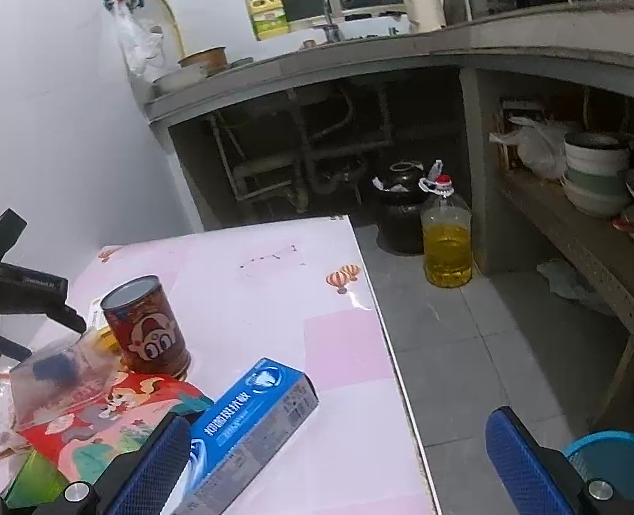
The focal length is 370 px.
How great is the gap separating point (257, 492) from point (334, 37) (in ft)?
5.26

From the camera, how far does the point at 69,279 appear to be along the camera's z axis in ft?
2.21

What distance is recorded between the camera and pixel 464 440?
25.80 inches

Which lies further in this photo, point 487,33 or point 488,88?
point 488,88

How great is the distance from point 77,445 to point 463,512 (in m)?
0.65

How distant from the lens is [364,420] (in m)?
0.24

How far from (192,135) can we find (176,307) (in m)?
1.12

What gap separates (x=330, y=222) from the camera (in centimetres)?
55.5

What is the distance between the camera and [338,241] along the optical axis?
49.5cm

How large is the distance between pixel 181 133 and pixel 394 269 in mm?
943

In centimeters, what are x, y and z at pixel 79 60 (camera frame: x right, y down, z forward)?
(-63.8, -56.0, 73.0)

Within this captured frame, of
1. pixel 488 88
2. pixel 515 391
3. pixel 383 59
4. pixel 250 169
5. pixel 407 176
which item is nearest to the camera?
pixel 515 391

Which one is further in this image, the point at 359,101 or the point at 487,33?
the point at 359,101

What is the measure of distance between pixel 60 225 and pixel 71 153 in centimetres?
19.2

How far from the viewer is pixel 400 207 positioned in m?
1.22

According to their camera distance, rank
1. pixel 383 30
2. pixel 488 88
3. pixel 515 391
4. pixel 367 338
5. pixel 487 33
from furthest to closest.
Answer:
pixel 383 30
pixel 488 88
pixel 515 391
pixel 487 33
pixel 367 338

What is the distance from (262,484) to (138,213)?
982 mm

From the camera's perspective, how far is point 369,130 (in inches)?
56.21

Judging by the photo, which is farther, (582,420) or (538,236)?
(538,236)

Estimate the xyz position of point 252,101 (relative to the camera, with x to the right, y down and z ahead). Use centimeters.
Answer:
(-22.8, -55.3, 119.6)

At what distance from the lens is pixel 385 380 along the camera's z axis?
27.3 centimetres

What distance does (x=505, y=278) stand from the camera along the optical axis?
1.08 m

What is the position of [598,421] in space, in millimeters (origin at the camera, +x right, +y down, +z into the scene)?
(582, 314, 528)
